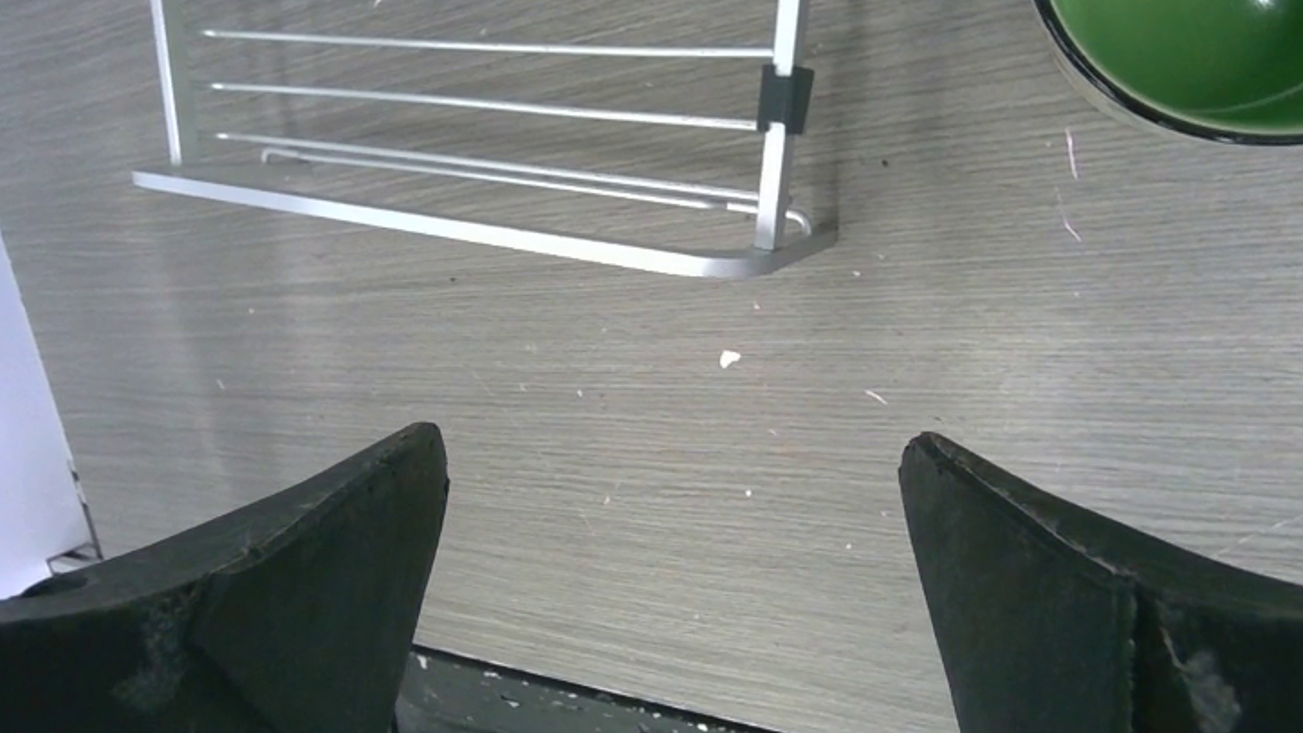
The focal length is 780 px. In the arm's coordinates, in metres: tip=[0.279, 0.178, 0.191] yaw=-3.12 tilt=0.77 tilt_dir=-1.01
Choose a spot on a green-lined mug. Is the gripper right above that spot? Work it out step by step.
Green-lined mug: pixel (1256, 24)
Where the gripper would land: (885, 303)
Offset right in the image: about 0.107 m
Offset up in the image: about 0.094 m
Image right, in the arm's axes = (cos(yaw), sin(yaw)) = (cos(-3.12), sin(-3.12)) = (-1.000, -0.022)
Image up, in the arm's axes = (-sin(yaw), cos(yaw)) = (0.022, -1.000)
Move = offset right * image right + offset up * image up = 0.107 * (-1.000, -0.022) + 0.094 * (0.022, -1.000) = (-0.105, -0.096) m
Target = tip + move = (0.279, 0.178) + (-0.105, -0.096) = (0.174, 0.082) m
Distance to move = sqrt((-0.105)^2 + (-0.096)^2) = 0.142 m
Lined up (within 0.02 m)? 0.142 >= 0.02, so no
